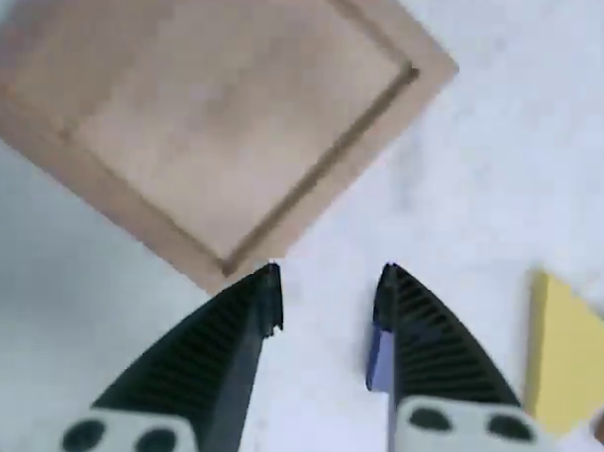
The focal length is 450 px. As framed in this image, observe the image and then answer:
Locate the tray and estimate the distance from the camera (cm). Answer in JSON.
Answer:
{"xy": [233, 119], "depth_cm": 15.6}

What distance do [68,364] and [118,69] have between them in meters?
0.12

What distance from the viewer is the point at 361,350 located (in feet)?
0.60

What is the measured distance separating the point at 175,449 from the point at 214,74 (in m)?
0.12

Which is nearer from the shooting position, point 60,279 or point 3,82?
point 3,82

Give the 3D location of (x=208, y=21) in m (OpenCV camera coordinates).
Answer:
(-0.031, -0.067, 0.147)

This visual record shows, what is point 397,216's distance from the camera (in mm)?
167

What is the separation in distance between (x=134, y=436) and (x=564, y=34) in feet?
0.56

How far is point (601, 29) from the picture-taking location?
15.0 cm

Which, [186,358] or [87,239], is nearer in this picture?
[186,358]

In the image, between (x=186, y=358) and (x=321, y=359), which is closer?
(x=186, y=358)

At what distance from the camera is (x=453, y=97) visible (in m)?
0.16

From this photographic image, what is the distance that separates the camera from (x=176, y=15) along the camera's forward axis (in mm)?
147

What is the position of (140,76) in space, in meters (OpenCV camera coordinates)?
(-0.054, -0.050, 0.151)

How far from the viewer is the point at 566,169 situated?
16.3cm

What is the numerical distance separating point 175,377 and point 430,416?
4.9cm

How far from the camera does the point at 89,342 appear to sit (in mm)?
179

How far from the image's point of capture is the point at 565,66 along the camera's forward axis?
153 mm
